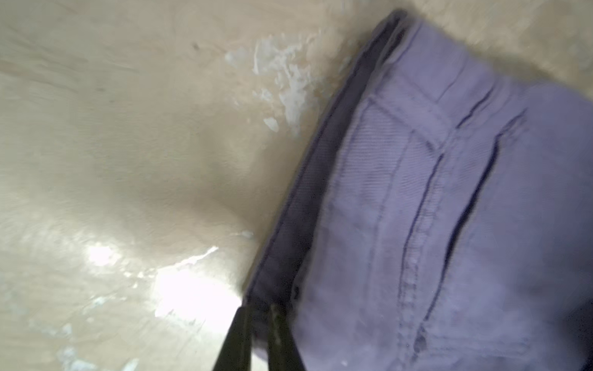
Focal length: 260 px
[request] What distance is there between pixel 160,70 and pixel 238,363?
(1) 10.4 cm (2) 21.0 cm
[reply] (1) 10.4 cm
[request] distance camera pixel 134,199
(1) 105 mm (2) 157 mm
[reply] (1) 105 mm
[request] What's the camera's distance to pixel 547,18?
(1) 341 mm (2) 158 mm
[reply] (2) 158 mm
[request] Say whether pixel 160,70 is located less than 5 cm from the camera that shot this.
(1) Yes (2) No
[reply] (2) No
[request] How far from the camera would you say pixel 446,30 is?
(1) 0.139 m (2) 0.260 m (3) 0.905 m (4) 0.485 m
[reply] (1) 0.139 m
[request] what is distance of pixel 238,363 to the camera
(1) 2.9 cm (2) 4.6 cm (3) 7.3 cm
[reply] (3) 7.3 cm
